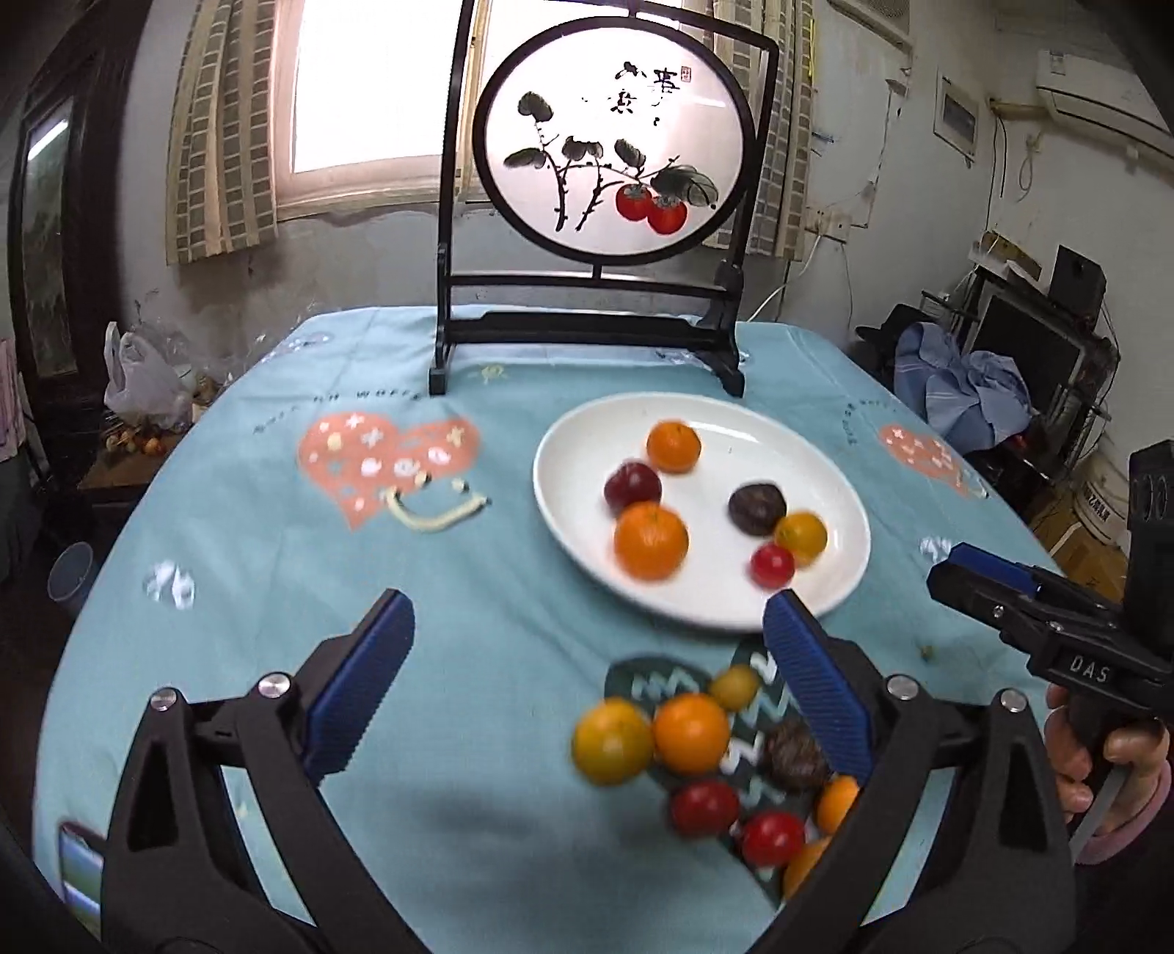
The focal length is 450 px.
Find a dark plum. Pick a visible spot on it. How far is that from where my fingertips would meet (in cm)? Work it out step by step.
Where the fingertips would meet: pixel (586, 582), depth ≈ 13.1 cm
Dark plum: pixel (633, 486), depth ≈ 29.5 cm
Ahead = object depth - fingertip depth = 29.5 - 13.1 = 16.4 cm
Right of the fingertips ≈ 3.1 cm
Down from the fingertips ≈ -2.1 cm
Straight-line distance = √(ahead² + right² + down²) = √(16.4² + 3.1² + (-2.1)²) = 16.8 cm
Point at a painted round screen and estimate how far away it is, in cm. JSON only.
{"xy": [615, 147], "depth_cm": 39.0}
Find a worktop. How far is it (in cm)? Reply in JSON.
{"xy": [243, 661], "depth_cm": 18.1}
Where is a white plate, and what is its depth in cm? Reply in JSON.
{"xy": [822, 470], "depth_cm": 35.5}
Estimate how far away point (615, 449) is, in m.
0.377
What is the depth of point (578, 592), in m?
0.264
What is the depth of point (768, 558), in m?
0.263
